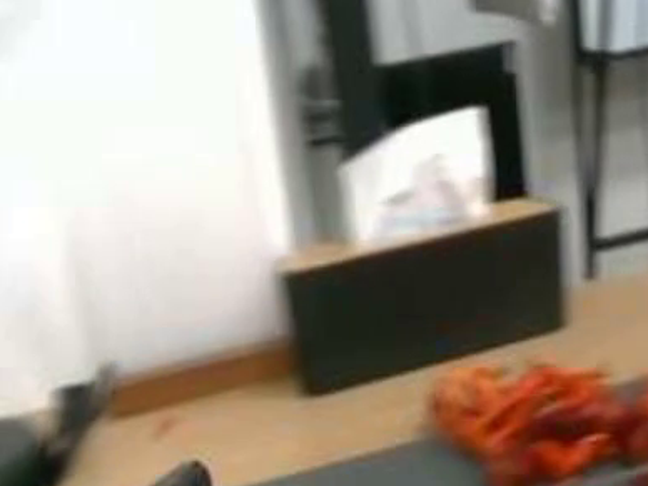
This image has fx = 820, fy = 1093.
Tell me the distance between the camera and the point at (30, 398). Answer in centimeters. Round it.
77 cm
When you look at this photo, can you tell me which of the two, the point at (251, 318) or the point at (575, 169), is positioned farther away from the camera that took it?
the point at (575, 169)
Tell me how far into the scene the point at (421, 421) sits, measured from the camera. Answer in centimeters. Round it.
56 cm
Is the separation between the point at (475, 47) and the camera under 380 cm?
yes
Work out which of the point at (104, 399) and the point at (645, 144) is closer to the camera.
the point at (104, 399)
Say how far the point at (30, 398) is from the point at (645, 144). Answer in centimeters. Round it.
249 cm
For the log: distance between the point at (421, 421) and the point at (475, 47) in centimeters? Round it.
230 cm
